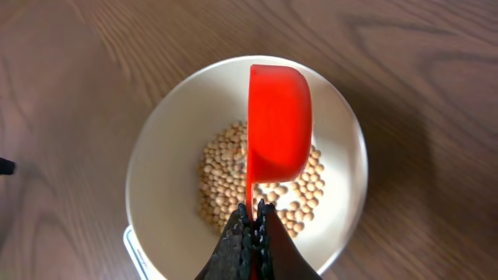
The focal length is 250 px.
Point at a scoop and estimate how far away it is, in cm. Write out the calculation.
Position in the image: (278, 117)
Edge pixels: (247, 141), (310, 143)
Apparent size = sqrt((310 - 247)**2 + (143 - 141)**2) = 63 px
Actual size ~ 2.6 cm
Depth = focal length * actual size / apparent size = 250 * 2.6 / 63 = 10.3 cm
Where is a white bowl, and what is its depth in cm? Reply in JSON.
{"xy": [205, 104], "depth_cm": 22.3}
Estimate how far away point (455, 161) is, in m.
0.214
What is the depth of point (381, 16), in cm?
28.8
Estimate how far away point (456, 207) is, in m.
0.202
